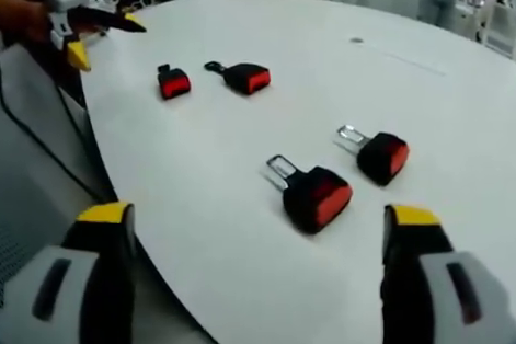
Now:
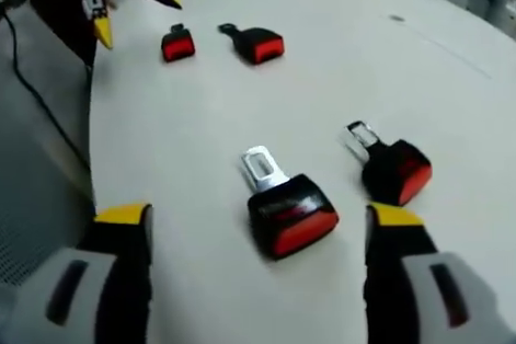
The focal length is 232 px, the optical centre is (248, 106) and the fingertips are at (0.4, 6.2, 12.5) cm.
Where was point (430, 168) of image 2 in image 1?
[406, 146]
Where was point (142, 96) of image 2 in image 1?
[153, 131]
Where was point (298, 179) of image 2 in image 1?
[316, 169]
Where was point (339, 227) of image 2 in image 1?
[353, 198]
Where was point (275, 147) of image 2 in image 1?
[287, 153]
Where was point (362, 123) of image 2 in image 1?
[347, 126]
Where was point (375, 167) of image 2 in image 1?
[365, 154]
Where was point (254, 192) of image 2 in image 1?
[282, 187]
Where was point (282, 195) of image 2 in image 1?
[309, 181]
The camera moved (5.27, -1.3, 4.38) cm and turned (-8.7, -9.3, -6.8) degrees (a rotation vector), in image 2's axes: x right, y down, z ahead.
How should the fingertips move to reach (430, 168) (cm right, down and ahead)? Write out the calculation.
Same point in image 1: (406, 146)
Lens distortion: large, but it has little effect on this depth
Corrected for the turn = (406, 146) rotated by (8.7, 9.3, 6.8) degrees = (459, 136)
Parallax in y = 136 − 168 = -32 px
Pixels from centre = 136 − 106 = 30 px
Depth = (focal length × move down − pixels from centre × move ahead) ÷ parallax = (232 × (-1.3) − 30 × 4.38) ÷ (-32) = (-301.6 − 131.4) ÷ (-32) = -433 ÷ (-32) = 13.5 cm
Right of the camera ≈ 14.2 cm
Down from the camera ≈ 4.8 cm
Offset = (right, down, depth) − fingertips = (14.2, 4.8, 13.5) − (0.4, 6.2, 12.5) = (13.8, -1.4, 1.0) cm
Is that point where the fingertips would close? no
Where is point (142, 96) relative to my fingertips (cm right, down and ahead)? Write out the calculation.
Same point in image 1: (153, 131)
Lens distortion: small
Corrected for the turn = (153, 131) rotated by (8.7, 9.3, 6.8) degrees = (195, 87)
Parallax in x = 195 − 142 = 53 px
Pixels from centre = 195 − 248 = -53 px
Depth = (focal length × move right − pixels from centre × move ahead) ÷ parallax = (232 × 5.27 − (-53) × 4.38) ÷ 53 = (1222.64 − (-232.14)) ÷ 53 = 1454.78 ÷ 53 = 27.4 cm
Right of the camera ≈ -13.5 cm
Down from the camera ≈ -1.2 cm
Offset = (right, down, depth) − fingertips = (-13.5, -1.2, 27.4) − (0.4, 6.2, 12.5) = (-13.9, -7.4, 14.9) cm
Is that point where the fingertips would close? no
